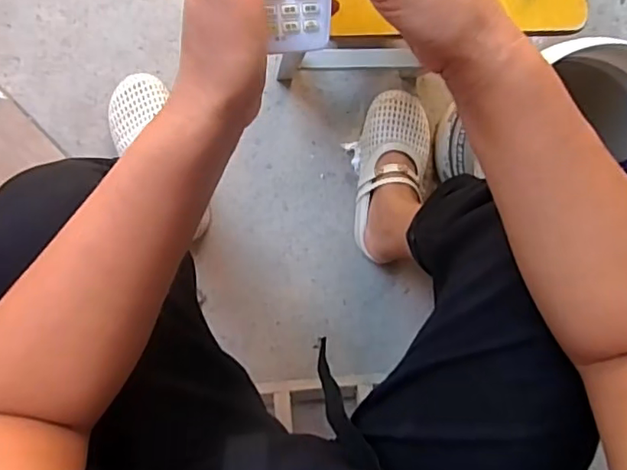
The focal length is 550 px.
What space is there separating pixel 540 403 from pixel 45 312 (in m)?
0.321

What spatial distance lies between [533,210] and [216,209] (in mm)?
590

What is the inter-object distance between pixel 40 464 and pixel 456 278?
309mm

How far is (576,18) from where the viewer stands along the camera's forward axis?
1.312 feet

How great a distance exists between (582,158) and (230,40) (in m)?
0.189

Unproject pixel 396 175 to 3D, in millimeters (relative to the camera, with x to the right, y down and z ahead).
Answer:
(116, -90, 767)

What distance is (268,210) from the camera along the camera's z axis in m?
0.844

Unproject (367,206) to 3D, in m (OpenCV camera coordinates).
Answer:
(0.079, -0.049, 0.809)

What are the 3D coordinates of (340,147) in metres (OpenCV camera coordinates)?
(0.041, -0.140, 0.830)

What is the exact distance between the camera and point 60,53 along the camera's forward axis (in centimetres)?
77.2

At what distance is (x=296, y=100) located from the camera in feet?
2.671

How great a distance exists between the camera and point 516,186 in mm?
312

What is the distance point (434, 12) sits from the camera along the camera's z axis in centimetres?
25.8

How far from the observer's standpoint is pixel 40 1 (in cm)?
75.8

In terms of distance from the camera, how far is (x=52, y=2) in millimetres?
760

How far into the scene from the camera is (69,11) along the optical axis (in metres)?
0.765
